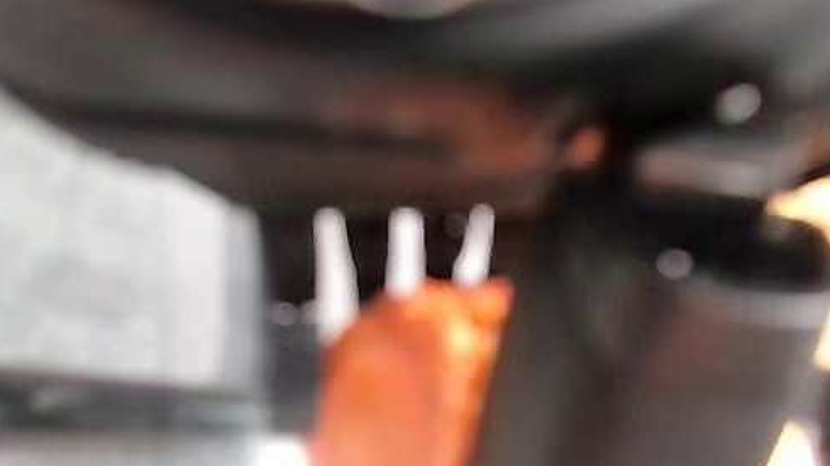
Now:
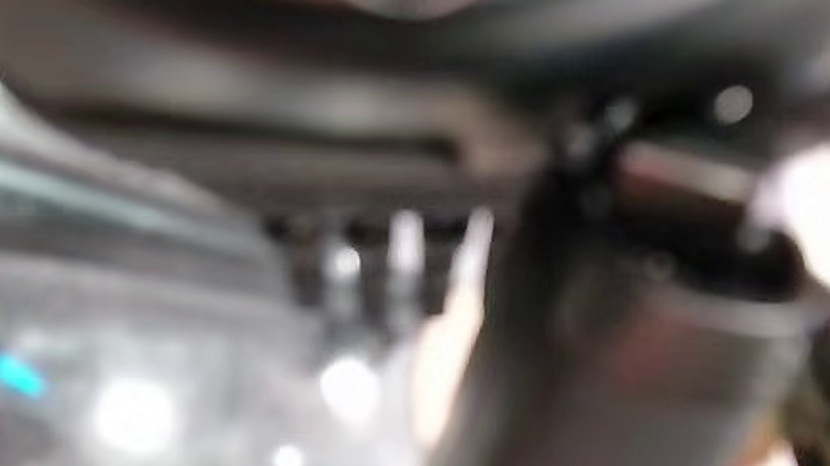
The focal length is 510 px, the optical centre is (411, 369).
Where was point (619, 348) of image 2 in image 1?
on the gripper
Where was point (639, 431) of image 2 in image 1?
on the gripper
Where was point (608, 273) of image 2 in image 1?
on the gripper
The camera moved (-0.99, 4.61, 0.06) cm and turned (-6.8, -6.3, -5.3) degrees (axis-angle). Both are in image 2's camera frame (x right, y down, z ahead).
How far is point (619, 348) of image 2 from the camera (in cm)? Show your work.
In image 1: it moves with the camera, so can't triangulate
Depth ~ 4.8 cm
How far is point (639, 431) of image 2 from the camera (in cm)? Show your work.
In image 1: it moves with the camera, so can't triangulate
Depth ~ 5.2 cm
